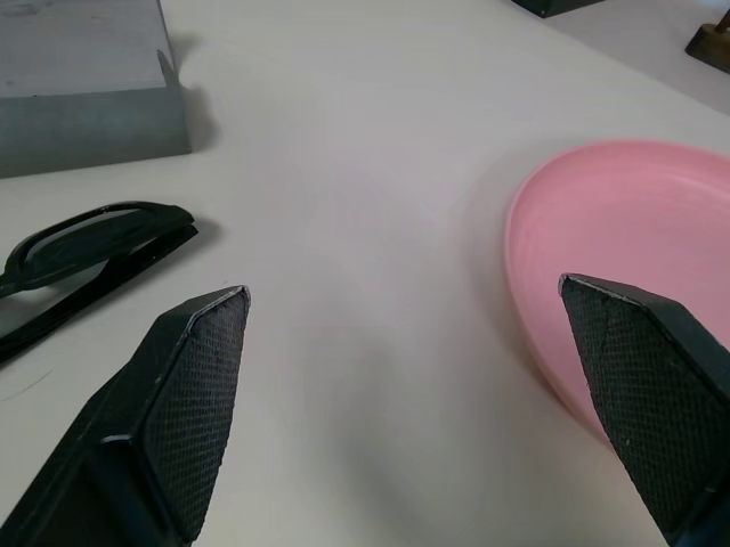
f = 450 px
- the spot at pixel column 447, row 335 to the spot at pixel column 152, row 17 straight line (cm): 26.4
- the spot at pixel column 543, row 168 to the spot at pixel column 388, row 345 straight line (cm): 13.4
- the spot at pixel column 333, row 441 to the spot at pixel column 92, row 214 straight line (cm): 14.8
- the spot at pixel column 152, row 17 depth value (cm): 27.7
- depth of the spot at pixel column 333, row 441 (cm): 16.1
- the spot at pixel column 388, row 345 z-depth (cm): 19.0
